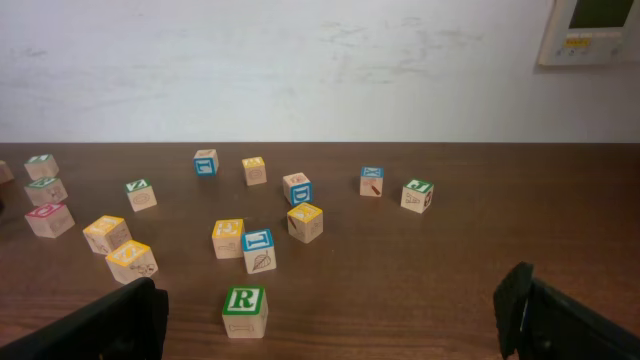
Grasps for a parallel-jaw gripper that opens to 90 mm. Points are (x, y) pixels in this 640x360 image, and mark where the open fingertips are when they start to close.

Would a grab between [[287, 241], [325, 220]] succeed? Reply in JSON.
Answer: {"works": true}

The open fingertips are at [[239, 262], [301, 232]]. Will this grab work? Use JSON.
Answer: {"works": false, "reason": "finger_hits_object"}

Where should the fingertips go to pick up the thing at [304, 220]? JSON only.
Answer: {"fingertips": [[274, 232], [336, 227]]}

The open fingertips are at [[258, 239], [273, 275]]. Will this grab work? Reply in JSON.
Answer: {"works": true}

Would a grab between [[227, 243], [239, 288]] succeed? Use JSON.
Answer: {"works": false, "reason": "slips"}

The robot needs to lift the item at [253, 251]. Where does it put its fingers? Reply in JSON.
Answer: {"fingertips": [[236, 267], [279, 249]]}

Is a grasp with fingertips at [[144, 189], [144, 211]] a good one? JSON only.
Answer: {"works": true}

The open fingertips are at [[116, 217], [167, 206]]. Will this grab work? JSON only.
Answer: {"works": false, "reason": "misses"}

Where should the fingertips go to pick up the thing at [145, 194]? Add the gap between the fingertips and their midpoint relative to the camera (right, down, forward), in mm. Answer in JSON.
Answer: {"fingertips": [[120, 211], [161, 190]], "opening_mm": 63, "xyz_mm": [-244, 30, 448]}

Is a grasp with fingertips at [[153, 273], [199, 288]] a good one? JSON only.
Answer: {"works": false, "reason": "misses"}

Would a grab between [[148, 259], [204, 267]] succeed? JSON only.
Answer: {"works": false, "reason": "finger_hits_object"}

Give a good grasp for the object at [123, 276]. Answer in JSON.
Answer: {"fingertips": [[124, 288], [158, 259]]}

